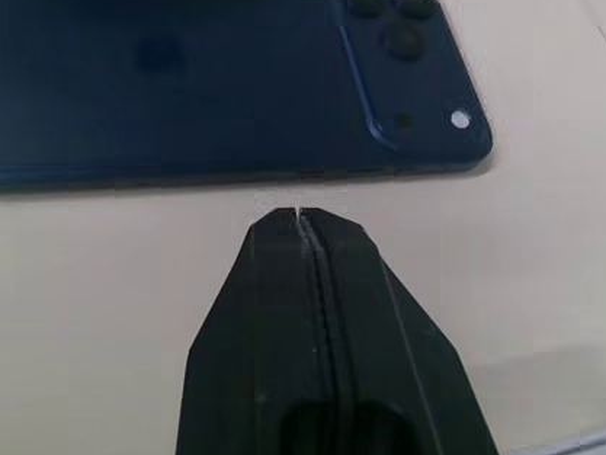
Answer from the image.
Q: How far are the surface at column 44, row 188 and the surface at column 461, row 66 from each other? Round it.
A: 15 cm
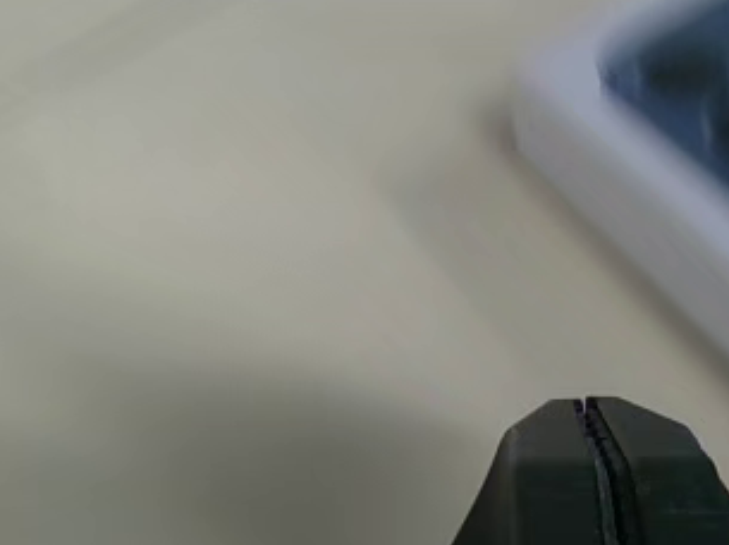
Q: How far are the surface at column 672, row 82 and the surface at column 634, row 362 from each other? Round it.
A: 4 cm
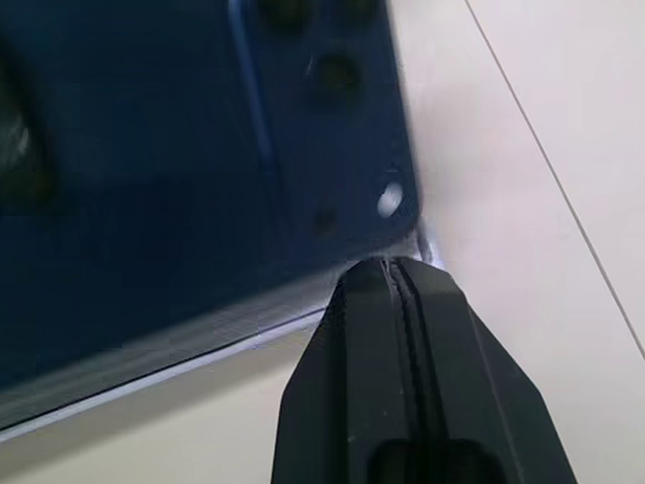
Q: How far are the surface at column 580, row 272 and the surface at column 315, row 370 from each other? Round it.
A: 20 cm
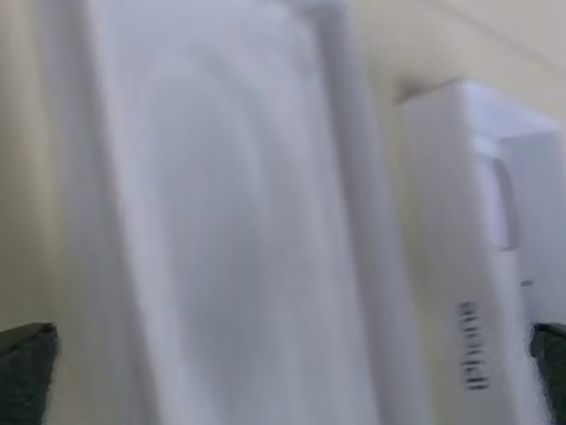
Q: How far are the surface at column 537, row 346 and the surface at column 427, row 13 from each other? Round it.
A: 23 cm
